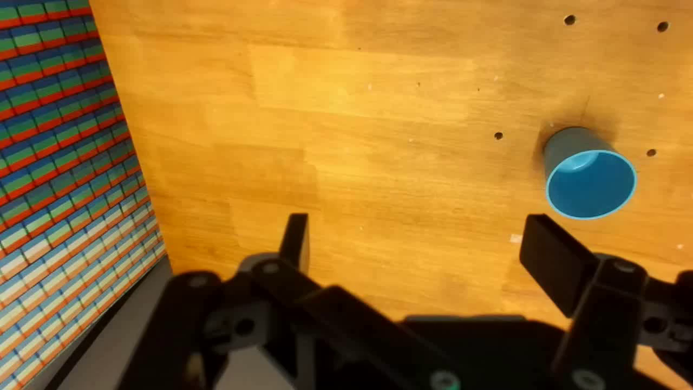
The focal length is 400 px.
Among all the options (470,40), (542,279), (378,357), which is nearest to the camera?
(378,357)

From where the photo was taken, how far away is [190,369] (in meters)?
0.078

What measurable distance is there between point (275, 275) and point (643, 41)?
450mm

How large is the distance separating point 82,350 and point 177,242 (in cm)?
56.0

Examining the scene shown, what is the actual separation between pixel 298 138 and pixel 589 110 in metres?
0.350

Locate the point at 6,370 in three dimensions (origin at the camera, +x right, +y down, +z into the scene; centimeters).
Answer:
(-65.6, 33.5, 76.4)

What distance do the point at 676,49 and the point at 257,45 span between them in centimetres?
44.5

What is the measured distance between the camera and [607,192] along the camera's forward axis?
0.424 m

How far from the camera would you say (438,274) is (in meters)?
0.602

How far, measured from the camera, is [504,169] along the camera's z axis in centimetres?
49.4

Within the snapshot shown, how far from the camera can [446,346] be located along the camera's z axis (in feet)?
0.270

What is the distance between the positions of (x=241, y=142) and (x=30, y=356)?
0.680 metres

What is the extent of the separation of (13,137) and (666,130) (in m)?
0.953

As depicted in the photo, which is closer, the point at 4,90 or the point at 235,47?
the point at 235,47

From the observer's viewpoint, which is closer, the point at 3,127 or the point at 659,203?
the point at 659,203

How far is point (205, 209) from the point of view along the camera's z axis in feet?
2.170

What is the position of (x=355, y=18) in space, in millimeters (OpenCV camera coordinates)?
(8, -200, 447)

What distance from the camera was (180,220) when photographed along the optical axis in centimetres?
69.2

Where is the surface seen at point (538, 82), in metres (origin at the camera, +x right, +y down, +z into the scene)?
(0.207, -0.125, 0.433)

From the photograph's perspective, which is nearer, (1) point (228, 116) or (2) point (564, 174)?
(2) point (564, 174)

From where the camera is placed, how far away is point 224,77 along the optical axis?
52.6cm

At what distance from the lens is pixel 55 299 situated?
0.841 m

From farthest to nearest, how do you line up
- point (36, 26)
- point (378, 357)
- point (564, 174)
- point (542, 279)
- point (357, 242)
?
point (36, 26), point (357, 242), point (564, 174), point (542, 279), point (378, 357)
